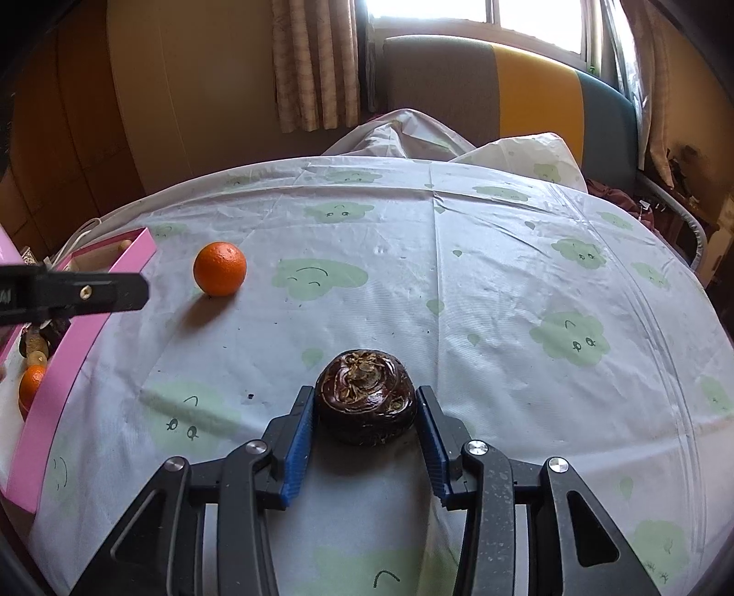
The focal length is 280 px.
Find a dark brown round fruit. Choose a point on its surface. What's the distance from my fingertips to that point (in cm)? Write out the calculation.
Where the fingertips would meet: pixel (367, 397), depth ≈ 12.9 cm
Dark brown round fruit: pixel (366, 397), depth ≈ 10.3 cm
Forward = object depth − fingertip depth = 10.3 − 12.9 = -2.6 cm
Right of the fingertips ≈ -0.1 cm
Down from the fingertips ≈ -0.8 cm
Distance = √(forward² + right² + down²) = √((-2.6)² + (-0.1)² + (-0.8)²) = 2.7 cm
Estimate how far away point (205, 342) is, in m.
0.153
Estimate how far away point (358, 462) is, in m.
0.104
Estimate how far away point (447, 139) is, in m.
0.569
